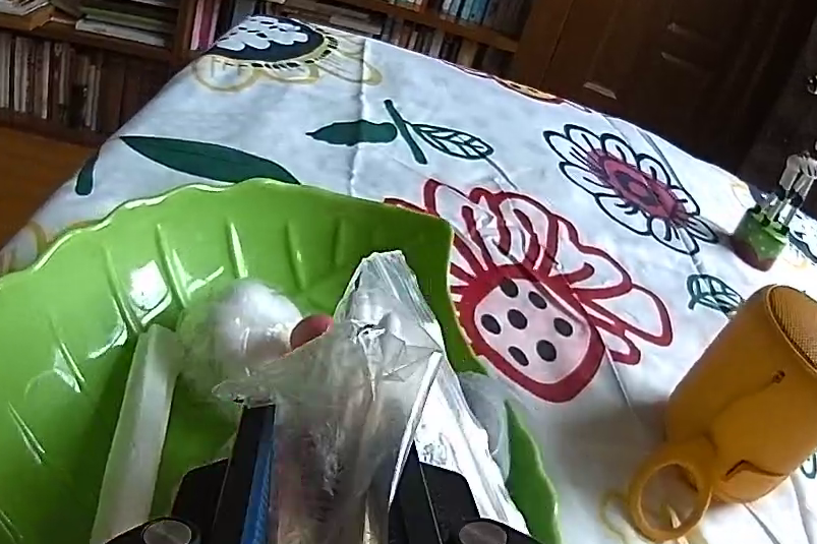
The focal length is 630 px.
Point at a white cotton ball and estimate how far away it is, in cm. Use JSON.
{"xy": [235, 331], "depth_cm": 19.3}
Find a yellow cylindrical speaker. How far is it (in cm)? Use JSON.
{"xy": [777, 381], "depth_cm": 18.5}
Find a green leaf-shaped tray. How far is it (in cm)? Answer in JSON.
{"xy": [9, 441], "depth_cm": 15.6}
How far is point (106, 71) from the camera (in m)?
1.55
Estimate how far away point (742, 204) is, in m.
0.48
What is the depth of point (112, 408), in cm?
19.2
